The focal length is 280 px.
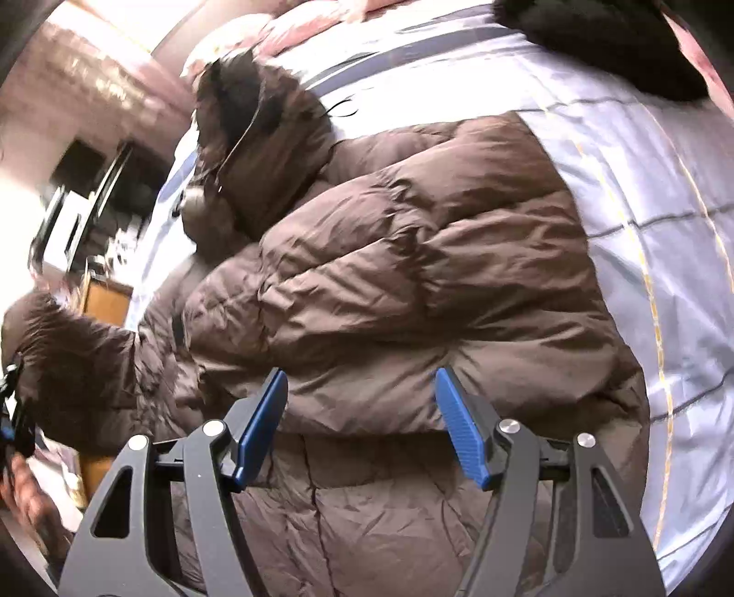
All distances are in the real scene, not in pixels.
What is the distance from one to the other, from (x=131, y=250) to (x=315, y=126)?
4.883 ft

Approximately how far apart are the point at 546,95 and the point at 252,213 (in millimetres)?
403

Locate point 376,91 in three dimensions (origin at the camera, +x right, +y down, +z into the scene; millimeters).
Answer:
(22, -331, 359)

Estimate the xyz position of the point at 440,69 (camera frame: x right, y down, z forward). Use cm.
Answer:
(12.2, -36.2, 32.1)

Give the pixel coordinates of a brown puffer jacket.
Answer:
[404, 256]

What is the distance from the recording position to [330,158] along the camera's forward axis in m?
0.302

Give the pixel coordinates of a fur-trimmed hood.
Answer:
(239, 101)

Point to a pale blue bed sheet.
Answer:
(642,183)

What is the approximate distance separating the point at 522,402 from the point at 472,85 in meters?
0.390

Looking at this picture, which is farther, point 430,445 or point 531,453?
point 430,445

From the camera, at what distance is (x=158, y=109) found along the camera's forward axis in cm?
91.4

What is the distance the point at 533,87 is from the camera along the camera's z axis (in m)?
0.242

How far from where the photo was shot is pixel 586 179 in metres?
0.193

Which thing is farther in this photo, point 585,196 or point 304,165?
point 304,165

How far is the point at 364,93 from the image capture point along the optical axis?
1.209 ft

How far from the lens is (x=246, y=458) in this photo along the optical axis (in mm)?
65

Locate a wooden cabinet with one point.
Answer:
(106, 302)

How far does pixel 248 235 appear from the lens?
31.4cm

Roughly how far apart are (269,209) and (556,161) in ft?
1.048

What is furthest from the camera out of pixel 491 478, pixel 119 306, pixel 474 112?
pixel 119 306

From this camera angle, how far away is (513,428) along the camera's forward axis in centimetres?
6.8
